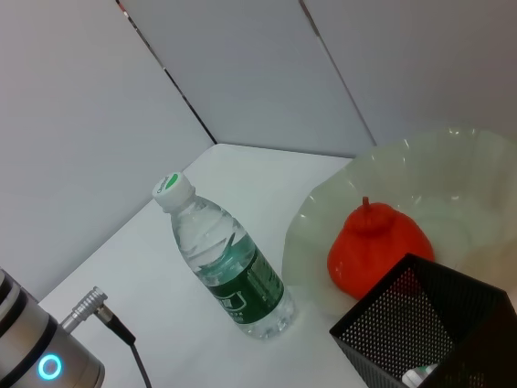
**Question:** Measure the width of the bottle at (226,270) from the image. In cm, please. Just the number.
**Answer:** 5.9

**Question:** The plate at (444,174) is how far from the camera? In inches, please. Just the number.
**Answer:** 20.4

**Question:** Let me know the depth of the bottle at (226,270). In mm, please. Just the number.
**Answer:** 475

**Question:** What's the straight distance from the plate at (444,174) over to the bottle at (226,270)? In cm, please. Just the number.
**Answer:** 22.3

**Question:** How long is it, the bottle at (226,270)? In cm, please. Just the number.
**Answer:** 18.0

